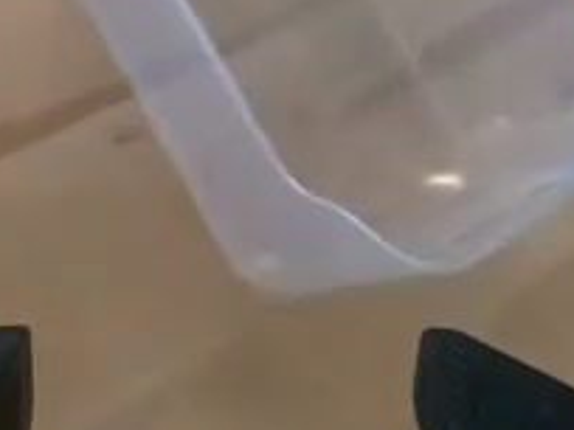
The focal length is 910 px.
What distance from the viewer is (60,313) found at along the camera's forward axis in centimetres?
27.7

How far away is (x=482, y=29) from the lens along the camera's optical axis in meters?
0.412

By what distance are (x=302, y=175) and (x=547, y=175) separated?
84mm

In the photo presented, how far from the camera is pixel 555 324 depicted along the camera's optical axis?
1.251ft

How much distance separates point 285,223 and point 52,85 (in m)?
0.094

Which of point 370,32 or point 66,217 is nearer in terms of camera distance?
point 66,217

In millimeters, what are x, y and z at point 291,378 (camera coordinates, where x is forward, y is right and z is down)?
(312, 0, 55)

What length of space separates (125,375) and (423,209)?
14.2cm

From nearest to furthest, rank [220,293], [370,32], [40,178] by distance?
1. [40,178]
2. [220,293]
3. [370,32]

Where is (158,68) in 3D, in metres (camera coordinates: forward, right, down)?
(0.294, -0.042, -0.048)

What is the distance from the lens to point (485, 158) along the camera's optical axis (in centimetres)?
39.1

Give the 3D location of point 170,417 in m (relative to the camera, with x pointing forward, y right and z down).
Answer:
(0.286, -0.037, 0.064)

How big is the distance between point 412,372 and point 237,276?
75 mm

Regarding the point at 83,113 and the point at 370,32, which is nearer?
the point at 83,113

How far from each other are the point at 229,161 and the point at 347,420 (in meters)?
0.101

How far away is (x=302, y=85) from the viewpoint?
1.160 feet

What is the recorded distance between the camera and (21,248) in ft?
0.909

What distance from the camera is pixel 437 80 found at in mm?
389

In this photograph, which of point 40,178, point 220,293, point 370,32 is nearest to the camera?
point 40,178

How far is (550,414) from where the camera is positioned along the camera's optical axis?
87 mm

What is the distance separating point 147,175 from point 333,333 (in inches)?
3.38

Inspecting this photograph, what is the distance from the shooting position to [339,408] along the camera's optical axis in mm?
318
